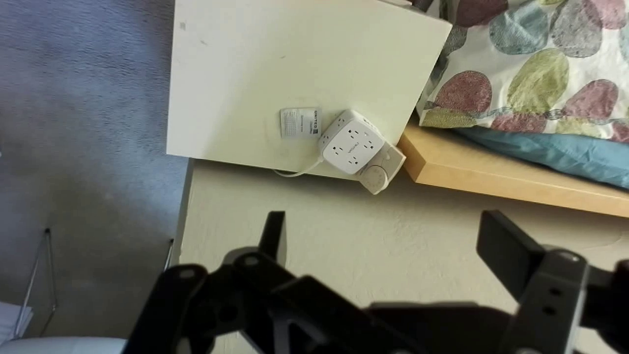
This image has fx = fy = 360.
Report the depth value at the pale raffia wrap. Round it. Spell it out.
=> Not in this picture
Checking: how far is point <139, 225> from my camera right now? Round it. Spell it out.
=> One hundred sixty-seven centimetres
Compute the depth of the white power cube in camera coordinates. Round it. Spell it out.
=> Seventy-one centimetres
Judging by depth only, is point <464, 237> nearer to the viewer than point <8, 315>? Reply YES or NO.
=> YES
Give the pixel coordinates of a little card.
=> <297, 122>
